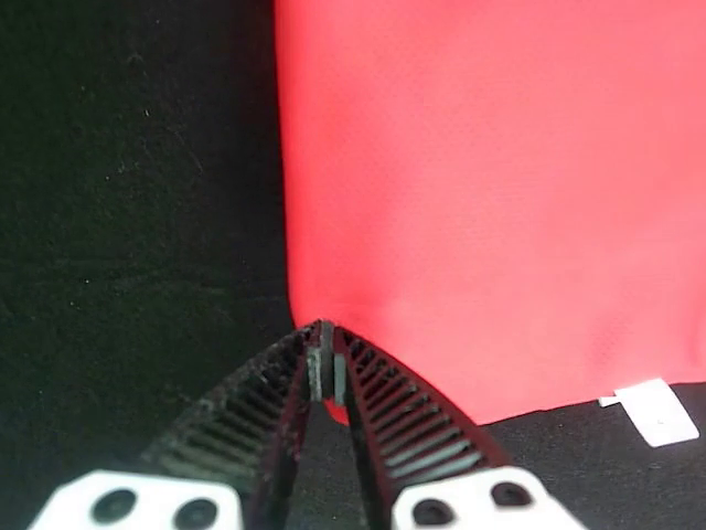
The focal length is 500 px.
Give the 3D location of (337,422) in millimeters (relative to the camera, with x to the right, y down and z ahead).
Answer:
(-4, 71, 218)

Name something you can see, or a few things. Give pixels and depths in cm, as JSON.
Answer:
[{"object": "small white tag", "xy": [650, 411], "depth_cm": 21.7}]

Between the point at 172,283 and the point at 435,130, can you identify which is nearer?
the point at 435,130

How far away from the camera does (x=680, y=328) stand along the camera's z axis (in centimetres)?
19.3

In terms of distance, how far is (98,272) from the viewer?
200mm

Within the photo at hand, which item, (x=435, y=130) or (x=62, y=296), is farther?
(x=62, y=296)

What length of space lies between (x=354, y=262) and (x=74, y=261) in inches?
4.45

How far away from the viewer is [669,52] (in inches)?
6.56

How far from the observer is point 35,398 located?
0.215m

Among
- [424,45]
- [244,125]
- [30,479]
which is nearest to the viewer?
[424,45]

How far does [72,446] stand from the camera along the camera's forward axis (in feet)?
0.728

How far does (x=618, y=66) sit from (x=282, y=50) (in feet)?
0.362

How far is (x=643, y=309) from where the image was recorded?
0.190m

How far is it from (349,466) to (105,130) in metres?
0.172

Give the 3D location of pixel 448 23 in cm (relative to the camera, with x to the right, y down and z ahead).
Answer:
(3.1, -7.1, 15.4)

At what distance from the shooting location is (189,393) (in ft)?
0.705

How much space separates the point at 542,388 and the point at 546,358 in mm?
13

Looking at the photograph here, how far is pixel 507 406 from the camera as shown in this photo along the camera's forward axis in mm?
196
